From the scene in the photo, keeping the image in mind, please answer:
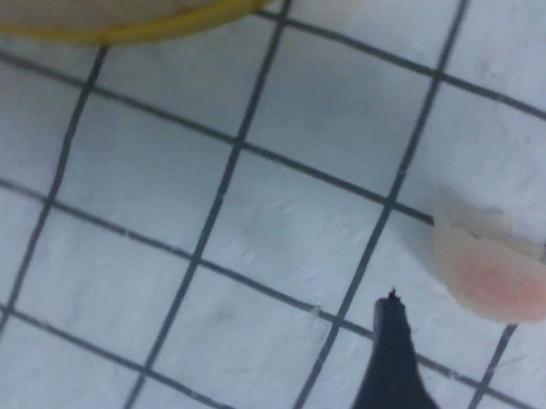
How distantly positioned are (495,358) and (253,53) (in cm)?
11.9

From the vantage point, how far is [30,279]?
0.558 feet

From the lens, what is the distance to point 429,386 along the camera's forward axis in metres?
0.16

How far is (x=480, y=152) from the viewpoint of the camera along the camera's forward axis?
15.2cm

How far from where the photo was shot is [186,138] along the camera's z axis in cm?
16.2

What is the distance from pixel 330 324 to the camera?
6.29 inches

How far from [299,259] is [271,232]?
1.2cm

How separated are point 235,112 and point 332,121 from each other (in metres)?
0.03

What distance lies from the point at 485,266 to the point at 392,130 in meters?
0.05

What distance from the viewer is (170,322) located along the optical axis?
0.17m

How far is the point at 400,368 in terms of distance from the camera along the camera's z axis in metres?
0.09

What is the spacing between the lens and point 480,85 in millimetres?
151

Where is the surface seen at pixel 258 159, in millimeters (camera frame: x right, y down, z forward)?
(-4, -14, 160)

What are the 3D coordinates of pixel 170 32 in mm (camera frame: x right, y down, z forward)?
(-29, -50, 152)

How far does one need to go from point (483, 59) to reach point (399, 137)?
0.03 m

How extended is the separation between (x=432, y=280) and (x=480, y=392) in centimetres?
3.8

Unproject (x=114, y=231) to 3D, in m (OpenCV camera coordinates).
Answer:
(-0.050, 0.009, 0.166)

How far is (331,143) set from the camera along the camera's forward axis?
157mm
